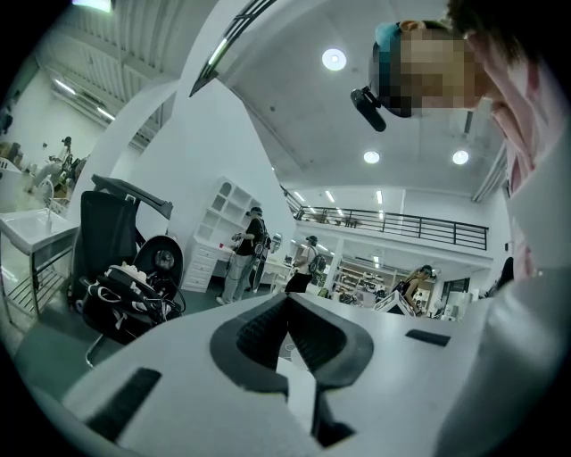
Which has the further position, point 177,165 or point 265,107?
point 265,107

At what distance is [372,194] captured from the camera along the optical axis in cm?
505.6

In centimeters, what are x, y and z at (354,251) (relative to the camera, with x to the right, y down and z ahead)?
(278.3, 96.4, 496.4)

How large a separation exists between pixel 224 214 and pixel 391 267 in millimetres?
5827

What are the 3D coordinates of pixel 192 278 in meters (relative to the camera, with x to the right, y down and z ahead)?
(-1.342, 0.739, 1.655)

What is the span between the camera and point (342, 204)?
244.70 inches

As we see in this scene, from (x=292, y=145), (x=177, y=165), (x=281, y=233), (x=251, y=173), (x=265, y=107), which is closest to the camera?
(x=177, y=165)

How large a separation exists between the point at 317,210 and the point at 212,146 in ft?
17.041

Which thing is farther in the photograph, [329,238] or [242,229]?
[329,238]

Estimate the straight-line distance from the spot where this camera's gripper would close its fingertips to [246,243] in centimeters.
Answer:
192.3

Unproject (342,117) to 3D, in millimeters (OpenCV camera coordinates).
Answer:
(1927, -3703, 3569)

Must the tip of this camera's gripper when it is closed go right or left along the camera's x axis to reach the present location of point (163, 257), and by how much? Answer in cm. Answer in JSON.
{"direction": "left", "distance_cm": 83.6}

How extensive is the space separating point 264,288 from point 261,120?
6.365 metres

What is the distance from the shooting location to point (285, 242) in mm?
3849

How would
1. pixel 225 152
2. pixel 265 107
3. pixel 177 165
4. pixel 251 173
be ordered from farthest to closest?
pixel 265 107 > pixel 251 173 > pixel 225 152 > pixel 177 165

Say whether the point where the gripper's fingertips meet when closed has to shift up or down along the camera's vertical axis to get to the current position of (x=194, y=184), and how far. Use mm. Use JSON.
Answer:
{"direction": "up", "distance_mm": 762}

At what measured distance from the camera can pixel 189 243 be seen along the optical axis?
192.7cm

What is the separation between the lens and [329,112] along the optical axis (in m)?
3.610

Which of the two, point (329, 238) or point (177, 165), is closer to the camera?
point (177, 165)

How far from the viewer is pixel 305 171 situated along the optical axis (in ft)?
20.812

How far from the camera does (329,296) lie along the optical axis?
13.575 feet

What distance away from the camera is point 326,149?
4972 mm

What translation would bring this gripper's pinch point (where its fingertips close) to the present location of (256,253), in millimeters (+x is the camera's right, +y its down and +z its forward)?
(-425, 328, 1819)

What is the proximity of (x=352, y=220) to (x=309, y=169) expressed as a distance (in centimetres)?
317.8

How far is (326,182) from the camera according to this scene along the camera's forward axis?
6.089 metres

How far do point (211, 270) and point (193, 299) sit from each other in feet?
1.658

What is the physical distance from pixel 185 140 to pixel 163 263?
6.806ft
